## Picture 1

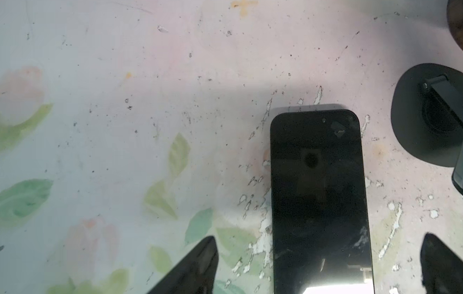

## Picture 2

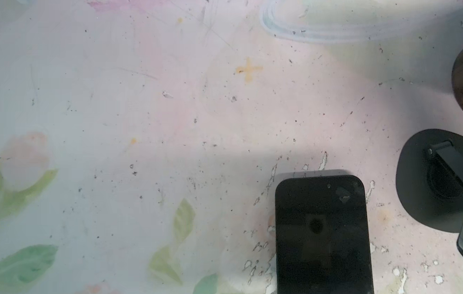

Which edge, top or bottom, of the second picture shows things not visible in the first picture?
top

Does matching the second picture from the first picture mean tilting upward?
yes

